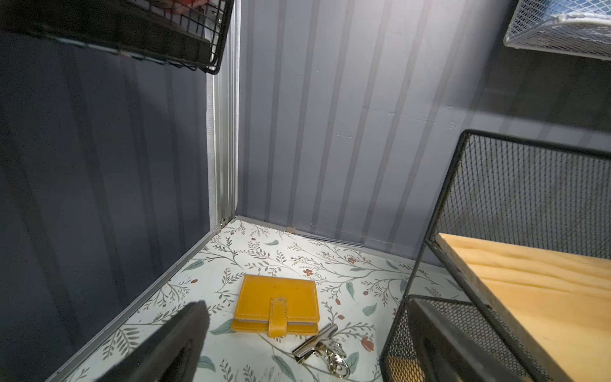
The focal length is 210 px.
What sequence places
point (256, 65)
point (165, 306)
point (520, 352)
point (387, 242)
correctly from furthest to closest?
point (387, 242)
point (256, 65)
point (165, 306)
point (520, 352)

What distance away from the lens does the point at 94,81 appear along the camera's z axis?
0.701ft

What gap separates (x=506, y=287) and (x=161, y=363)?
190 mm

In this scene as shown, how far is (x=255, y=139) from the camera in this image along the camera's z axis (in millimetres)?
451

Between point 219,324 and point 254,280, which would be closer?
point 219,324

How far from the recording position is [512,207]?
0.39 m

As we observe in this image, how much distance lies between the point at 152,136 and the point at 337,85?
11.81 inches

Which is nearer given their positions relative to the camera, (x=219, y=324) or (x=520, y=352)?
(x=520, y=352)

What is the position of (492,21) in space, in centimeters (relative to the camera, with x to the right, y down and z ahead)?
(27.4, -23.1, 31.1)

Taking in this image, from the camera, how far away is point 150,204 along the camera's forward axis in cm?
31.4

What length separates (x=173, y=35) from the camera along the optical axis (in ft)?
0.38

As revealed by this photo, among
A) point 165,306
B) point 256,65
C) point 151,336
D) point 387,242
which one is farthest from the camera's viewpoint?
point 387,242

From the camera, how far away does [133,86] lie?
25.1 centimetres

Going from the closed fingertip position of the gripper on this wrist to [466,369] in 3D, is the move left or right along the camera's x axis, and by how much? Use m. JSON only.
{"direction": "right", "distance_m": 0.048}

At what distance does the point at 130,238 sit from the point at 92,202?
78 millimetres

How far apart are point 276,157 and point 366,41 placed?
252 mm

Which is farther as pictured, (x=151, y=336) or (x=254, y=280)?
(x=254, y=280)

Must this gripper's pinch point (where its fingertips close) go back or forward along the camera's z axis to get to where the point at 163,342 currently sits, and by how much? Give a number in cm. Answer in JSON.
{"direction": "back", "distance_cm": 2.5}

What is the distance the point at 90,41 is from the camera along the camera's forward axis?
83 millimetres

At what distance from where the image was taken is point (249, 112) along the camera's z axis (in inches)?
17.07

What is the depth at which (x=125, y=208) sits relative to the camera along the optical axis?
0.902ft

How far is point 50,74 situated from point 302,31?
1.069 ft

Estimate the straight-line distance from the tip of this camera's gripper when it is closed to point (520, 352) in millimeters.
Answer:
112

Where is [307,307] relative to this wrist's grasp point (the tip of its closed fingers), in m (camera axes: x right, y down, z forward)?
(0.003, 0.092, 0.183)

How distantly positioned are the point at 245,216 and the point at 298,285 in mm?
262

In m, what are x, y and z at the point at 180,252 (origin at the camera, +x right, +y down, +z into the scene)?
(-0.231, 0.108, 0.400)

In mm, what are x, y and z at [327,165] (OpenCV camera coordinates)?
(47, -48, 438)
